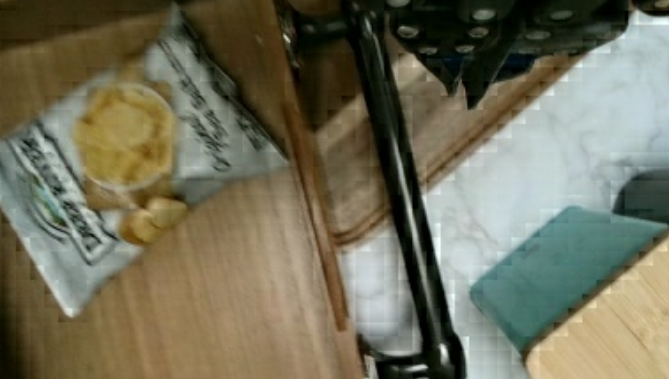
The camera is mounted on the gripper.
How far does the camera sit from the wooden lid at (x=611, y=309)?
approximately 27.9 centimeters
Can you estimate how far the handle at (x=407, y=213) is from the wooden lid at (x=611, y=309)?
approximately 12.5 centimeters
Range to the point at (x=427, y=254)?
approximately 34.4 centimeters
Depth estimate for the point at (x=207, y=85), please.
approximately 35.8 centimeters
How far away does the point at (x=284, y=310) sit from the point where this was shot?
approximately 40.2 centimeters
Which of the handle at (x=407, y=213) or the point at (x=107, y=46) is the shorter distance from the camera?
the handle at (x=407, y=213)
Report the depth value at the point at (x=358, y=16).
approximately 33.7 centimeters
